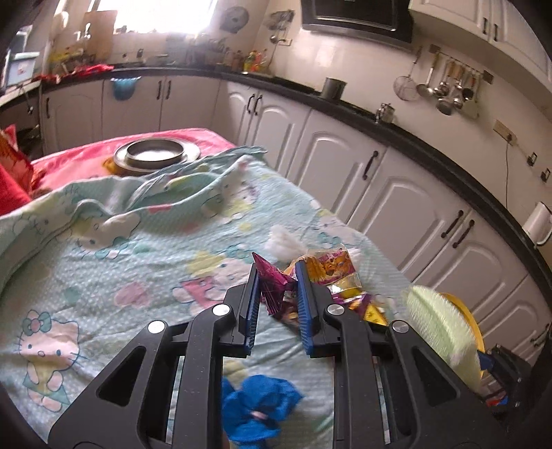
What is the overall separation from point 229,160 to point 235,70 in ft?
5.153

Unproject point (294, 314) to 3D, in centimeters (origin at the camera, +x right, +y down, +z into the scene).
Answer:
(1.9, 9.9, 20.9)

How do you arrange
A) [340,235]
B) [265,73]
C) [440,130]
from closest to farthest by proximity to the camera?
[340,235], [440,130], [265,73]

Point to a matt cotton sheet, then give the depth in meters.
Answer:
[138, 249], 0.210 meters

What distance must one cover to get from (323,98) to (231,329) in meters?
1.327

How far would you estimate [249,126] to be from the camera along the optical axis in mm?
1193

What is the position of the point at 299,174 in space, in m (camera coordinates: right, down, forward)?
(0.119, -0.222, 1.024)

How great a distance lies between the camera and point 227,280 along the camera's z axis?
23.1 cm

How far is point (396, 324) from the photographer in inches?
2.60

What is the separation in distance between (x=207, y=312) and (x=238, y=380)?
126mm

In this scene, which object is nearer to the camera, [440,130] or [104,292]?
[104,292]

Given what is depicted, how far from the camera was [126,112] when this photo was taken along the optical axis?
931 millimetres

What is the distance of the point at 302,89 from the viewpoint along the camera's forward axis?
1110 mm

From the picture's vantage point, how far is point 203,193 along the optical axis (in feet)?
0.998

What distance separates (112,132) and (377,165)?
1451 mm

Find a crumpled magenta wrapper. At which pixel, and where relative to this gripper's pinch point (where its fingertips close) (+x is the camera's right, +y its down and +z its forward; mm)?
(274, 294), offset (0, 7, -15)

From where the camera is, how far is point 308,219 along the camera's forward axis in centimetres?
37.1

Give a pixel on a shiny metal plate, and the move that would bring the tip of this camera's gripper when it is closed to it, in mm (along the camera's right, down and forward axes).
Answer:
[155,154], offset (-262, -179, 266)

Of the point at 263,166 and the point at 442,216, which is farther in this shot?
the point at 442,216

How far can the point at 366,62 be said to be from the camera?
102.8cm
